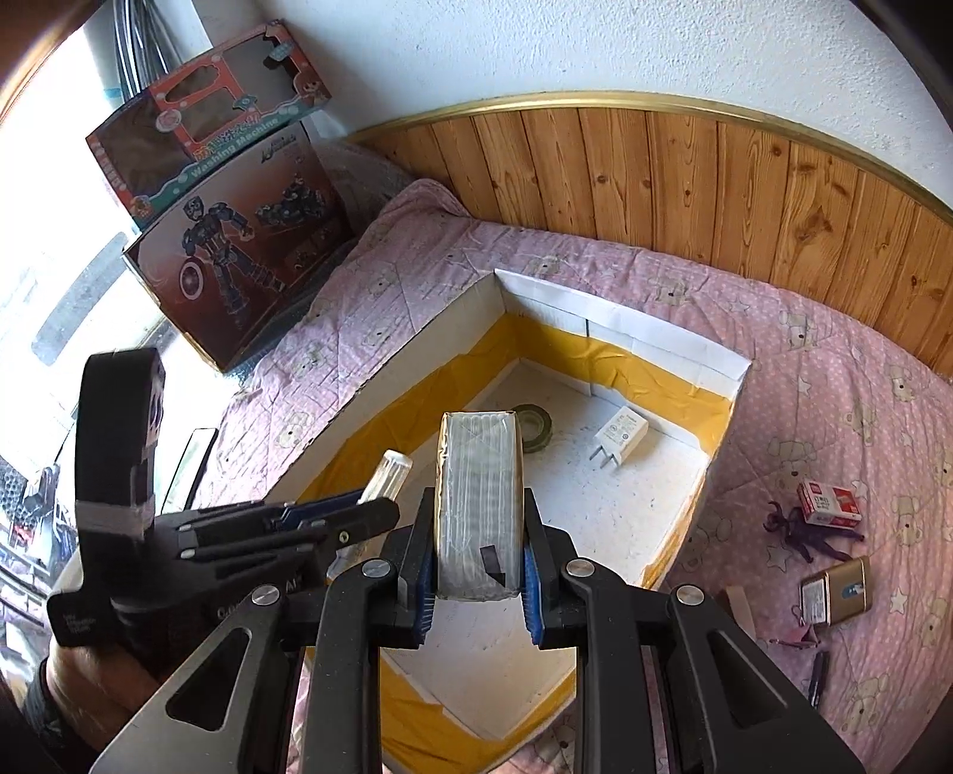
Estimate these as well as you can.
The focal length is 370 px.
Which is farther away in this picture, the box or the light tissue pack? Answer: the box
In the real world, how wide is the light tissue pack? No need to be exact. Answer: 24 millimeters
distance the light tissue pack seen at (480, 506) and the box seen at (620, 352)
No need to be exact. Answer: 219 millimeters
